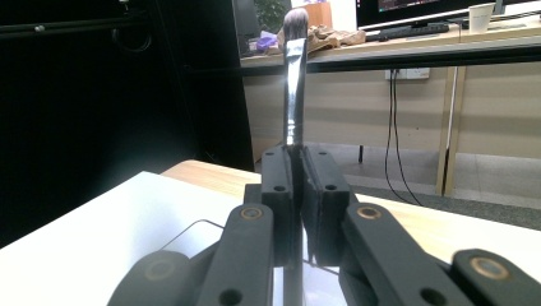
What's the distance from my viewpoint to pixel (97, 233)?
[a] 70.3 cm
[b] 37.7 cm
[b] 37.7 cm
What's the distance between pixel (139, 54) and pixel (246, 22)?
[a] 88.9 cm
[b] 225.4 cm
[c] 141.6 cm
[a] 88.9 cm
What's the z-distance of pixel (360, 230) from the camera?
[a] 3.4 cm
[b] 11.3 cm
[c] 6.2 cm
[c] 6.2 cm
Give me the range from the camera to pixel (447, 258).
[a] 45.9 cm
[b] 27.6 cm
[b] 27.6 cm
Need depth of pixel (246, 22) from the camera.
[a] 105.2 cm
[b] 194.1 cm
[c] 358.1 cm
[b] 194.1 cm
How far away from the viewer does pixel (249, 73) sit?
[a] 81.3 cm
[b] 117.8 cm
[b] 117.8 cm
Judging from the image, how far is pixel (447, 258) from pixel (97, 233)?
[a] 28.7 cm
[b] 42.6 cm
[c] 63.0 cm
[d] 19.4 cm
[b] 42.6 cm
